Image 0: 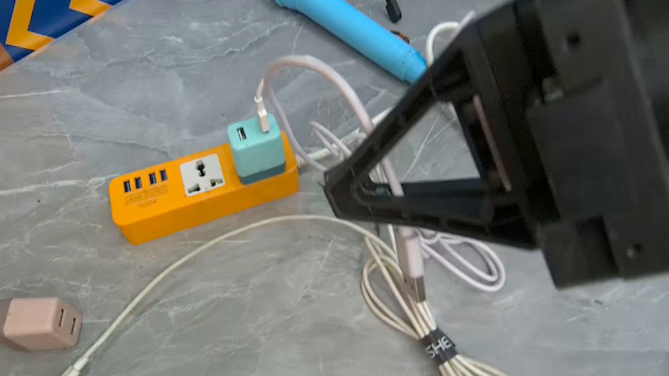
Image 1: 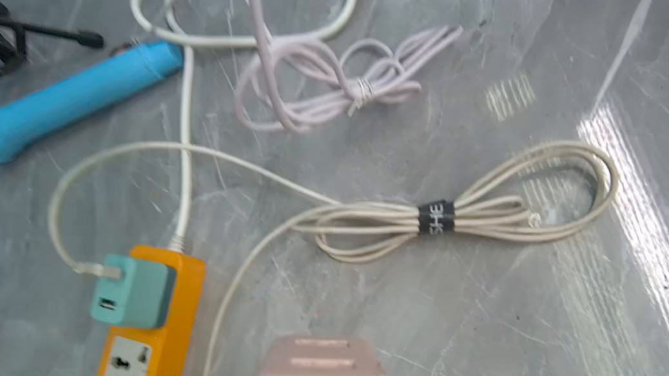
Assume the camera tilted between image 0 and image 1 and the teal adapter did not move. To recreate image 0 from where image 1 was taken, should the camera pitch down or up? Down
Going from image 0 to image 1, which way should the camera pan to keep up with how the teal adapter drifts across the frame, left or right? Left
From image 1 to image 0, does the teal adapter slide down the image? No
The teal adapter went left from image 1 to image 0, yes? No
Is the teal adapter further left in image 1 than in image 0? Yes
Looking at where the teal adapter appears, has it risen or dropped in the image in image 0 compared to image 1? Risen
